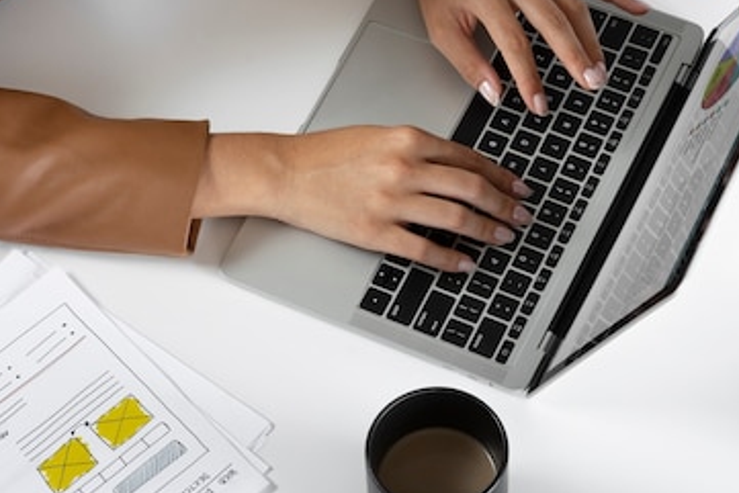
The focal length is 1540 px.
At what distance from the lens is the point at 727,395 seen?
102 cm

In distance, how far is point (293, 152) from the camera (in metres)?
1.10

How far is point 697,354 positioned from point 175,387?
0.35 meters

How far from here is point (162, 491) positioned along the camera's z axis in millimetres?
986

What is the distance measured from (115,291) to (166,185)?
0.27 ft

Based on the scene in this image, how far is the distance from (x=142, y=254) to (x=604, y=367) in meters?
0.33

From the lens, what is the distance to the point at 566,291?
1.05 m

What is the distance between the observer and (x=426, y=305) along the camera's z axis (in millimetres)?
1047

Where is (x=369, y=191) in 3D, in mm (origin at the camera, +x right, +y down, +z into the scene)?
(0, -38, 1068)

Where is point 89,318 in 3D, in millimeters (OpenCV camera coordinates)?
(-195, 50, 1059)

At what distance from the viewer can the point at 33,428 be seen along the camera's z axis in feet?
3.32

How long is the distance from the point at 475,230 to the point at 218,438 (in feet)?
0.75

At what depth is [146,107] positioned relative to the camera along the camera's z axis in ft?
3.79

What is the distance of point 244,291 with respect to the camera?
1.07m

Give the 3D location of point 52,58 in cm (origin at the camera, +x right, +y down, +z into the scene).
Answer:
(-25, -15, 118)

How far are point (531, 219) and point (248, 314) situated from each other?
21 centimetres

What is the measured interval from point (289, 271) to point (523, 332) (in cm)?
17

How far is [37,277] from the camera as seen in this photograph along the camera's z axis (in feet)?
3.56
